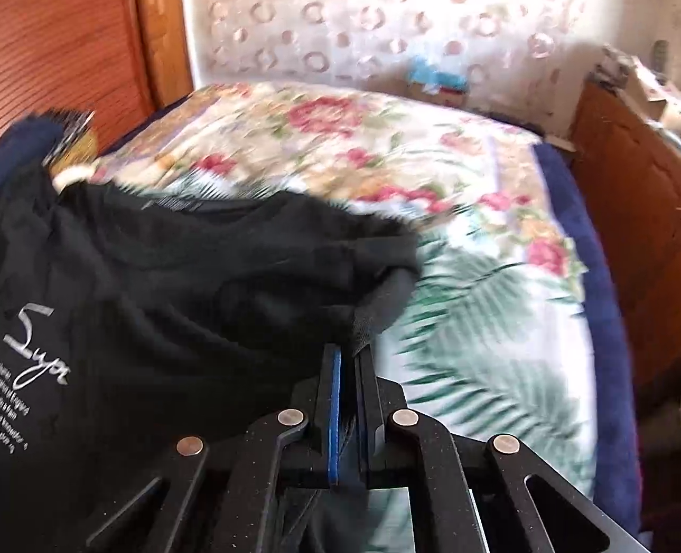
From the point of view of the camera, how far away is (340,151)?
28.68 inches

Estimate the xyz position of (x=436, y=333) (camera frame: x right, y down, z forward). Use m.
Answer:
(0.048, 0.029, 0.159)

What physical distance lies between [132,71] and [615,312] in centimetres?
145.7

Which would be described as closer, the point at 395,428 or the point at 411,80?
the point at 395,428

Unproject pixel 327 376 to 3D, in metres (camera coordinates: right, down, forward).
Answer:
(-0.004, 0.029, 0.091)

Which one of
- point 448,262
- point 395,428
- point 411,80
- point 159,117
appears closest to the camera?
point 395,428

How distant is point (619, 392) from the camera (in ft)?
1.020

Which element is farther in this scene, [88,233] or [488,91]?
[488,91]

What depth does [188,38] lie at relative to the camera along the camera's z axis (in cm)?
149.6

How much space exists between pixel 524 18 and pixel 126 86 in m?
1.739

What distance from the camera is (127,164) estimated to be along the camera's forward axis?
2.280ft

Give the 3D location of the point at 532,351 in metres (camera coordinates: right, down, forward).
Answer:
(0.103, 0.041, 0.152)

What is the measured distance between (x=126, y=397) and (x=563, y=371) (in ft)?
0.777

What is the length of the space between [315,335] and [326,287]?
0.099 ft

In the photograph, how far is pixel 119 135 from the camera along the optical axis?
828 mm

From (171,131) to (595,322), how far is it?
44.26 inches

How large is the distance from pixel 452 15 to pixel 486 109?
53.9 cm

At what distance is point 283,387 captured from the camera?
5.38 inches

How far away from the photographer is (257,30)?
141.2 cm

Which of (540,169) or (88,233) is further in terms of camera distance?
(540,169)

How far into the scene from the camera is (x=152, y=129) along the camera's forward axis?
0.818m

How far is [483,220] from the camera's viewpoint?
0.583 metres

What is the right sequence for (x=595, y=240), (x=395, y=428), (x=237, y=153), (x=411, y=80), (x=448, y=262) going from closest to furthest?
(x=395, y=428) → (x=448, y=262) → (x=595, y=240) → (x=237, y=153) → (x=411, y=80)
